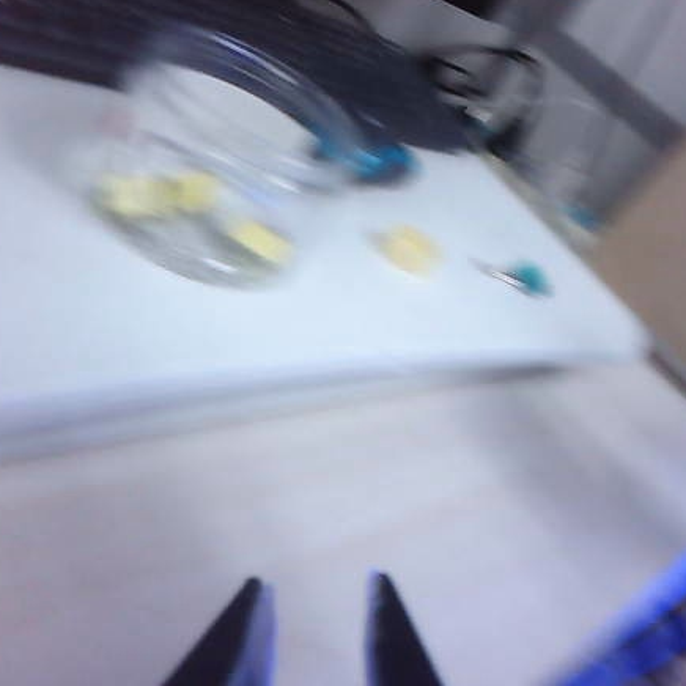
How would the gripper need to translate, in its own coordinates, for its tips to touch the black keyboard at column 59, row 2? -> left by 160 mm, up by 40 mm, forward by 321 mm
